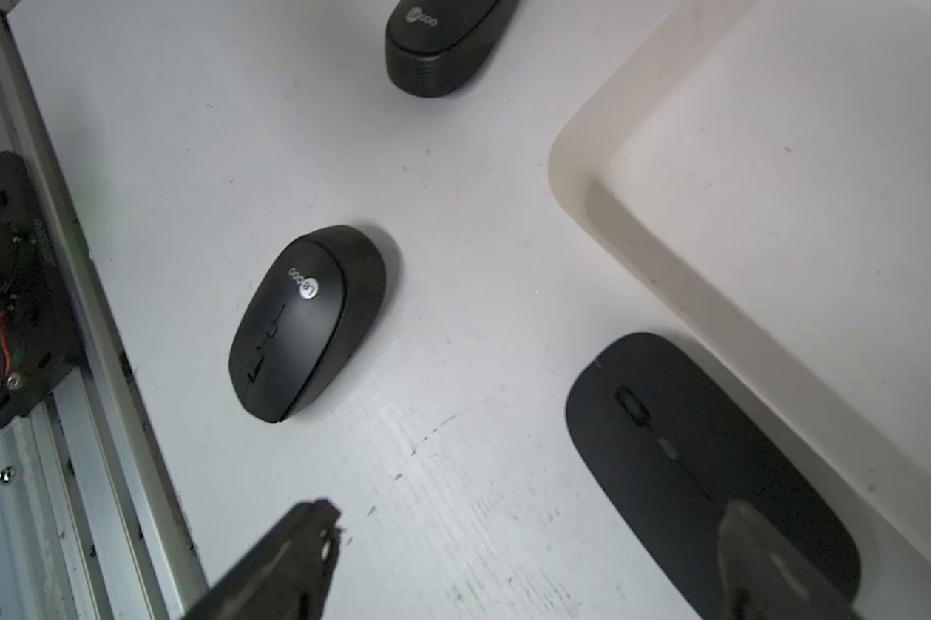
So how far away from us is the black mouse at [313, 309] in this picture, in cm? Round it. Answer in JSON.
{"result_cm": 24}
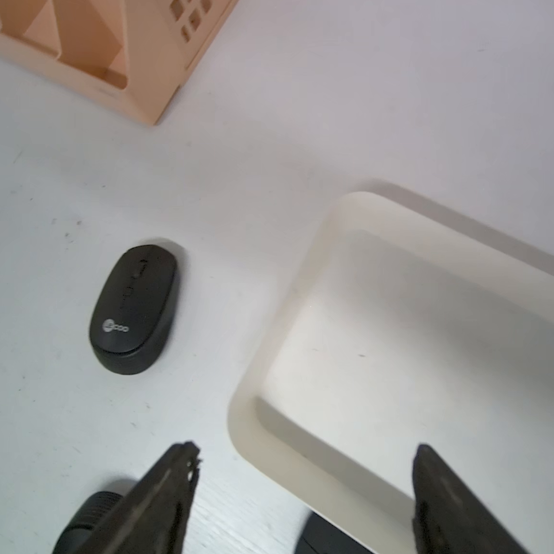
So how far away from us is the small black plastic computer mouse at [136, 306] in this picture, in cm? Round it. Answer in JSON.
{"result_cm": 25}
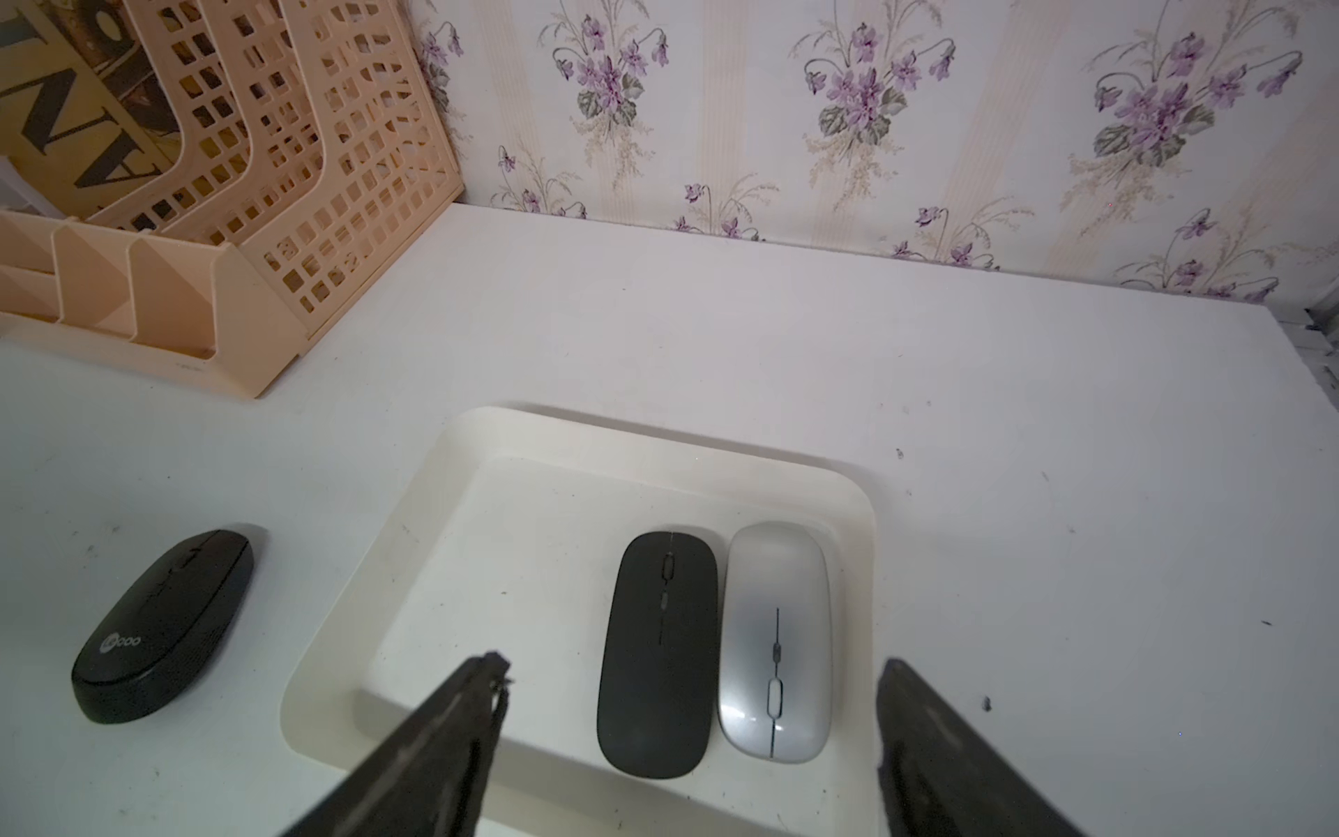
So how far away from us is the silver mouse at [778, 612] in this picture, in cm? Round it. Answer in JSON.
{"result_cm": 25}
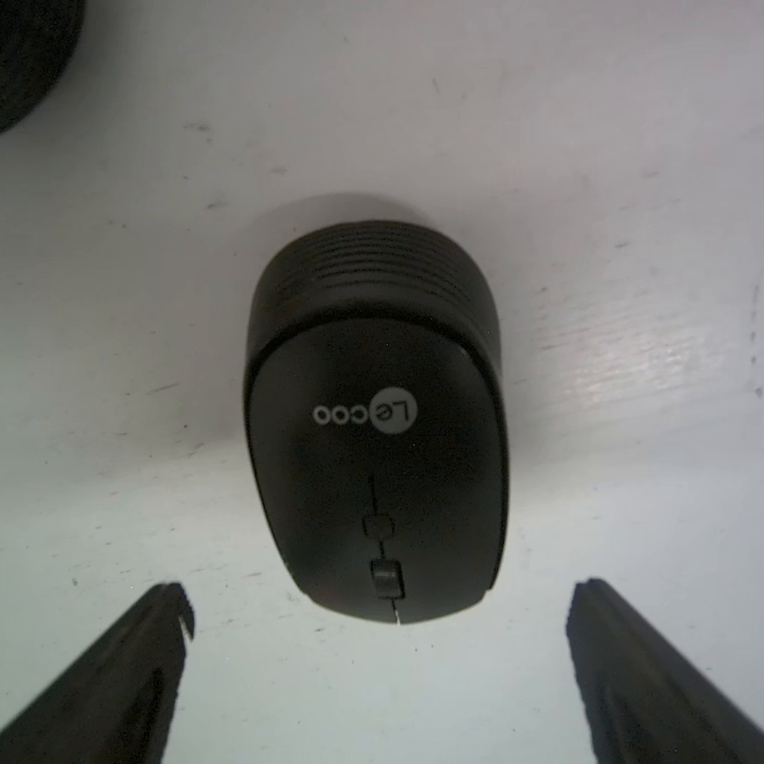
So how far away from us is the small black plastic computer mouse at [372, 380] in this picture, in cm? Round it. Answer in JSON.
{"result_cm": 9}
